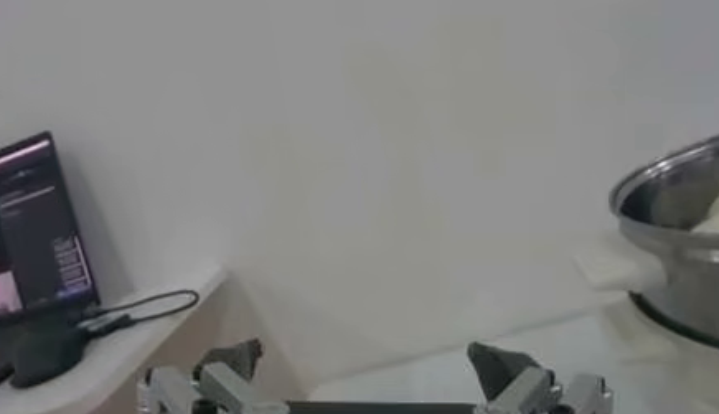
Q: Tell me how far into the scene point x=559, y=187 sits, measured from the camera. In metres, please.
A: 0.677
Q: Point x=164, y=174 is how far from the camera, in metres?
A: 0.733
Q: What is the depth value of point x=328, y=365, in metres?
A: 0.758
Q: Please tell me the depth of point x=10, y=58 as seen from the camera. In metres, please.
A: 0.730
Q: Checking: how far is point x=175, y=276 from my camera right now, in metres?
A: 0.757
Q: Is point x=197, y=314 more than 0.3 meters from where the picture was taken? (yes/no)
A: yes
